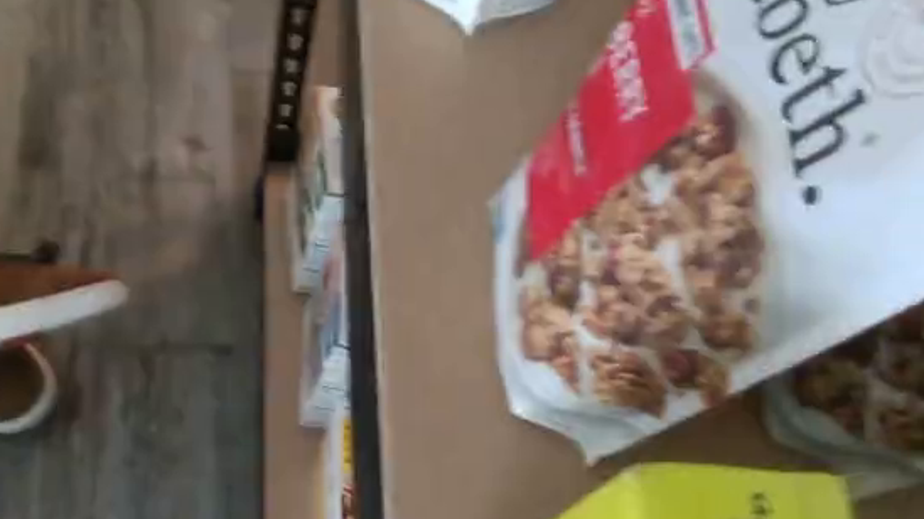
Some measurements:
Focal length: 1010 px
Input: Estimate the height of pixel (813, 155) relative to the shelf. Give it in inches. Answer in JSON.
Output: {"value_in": 6.0}
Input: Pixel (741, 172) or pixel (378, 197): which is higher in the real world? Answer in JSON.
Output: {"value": "pixel (741, 172)"}
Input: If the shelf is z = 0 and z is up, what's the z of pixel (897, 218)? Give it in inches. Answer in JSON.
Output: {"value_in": 6.3}
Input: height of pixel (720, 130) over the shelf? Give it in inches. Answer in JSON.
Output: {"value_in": 5.2}
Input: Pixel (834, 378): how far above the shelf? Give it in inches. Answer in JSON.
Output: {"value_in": 1.5}
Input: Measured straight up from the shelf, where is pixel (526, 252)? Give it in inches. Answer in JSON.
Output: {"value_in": 1.6}
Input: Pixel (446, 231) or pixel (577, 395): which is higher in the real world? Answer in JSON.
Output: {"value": "pixel (577, 395)"}
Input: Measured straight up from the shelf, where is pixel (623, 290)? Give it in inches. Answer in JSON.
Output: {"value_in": 3.2}
